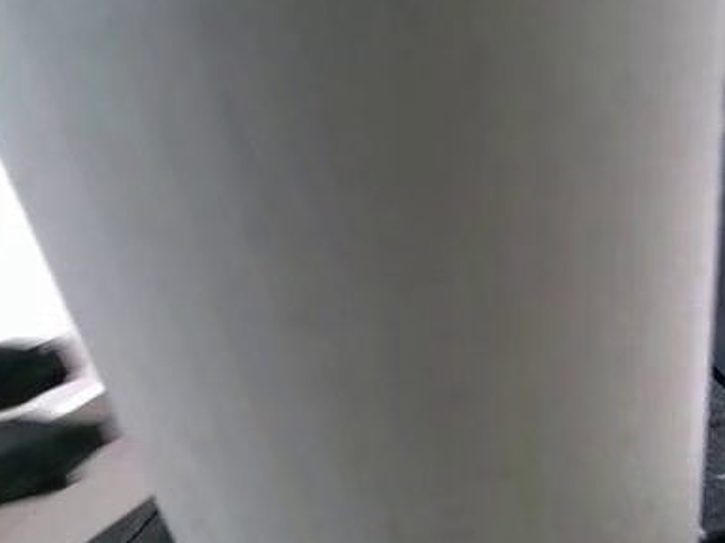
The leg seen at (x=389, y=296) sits 5 cm from the camera.
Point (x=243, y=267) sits 5 cm from the camera.
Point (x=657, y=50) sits 4 cm from the camera.
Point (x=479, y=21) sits 4 cm from the camera.
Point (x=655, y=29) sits 4 cm from the camera.
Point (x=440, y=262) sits 5 cm from the camera.
